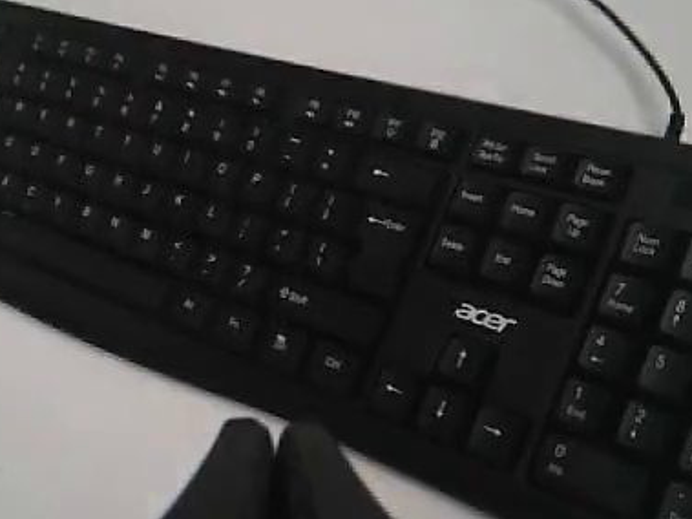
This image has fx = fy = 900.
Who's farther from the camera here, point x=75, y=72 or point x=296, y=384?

point x=75, y=72

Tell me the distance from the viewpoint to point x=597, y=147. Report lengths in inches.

12.9

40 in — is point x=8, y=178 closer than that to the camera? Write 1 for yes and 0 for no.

1

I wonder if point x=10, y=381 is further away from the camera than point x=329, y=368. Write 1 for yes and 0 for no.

1

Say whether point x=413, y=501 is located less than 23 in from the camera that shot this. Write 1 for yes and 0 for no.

1

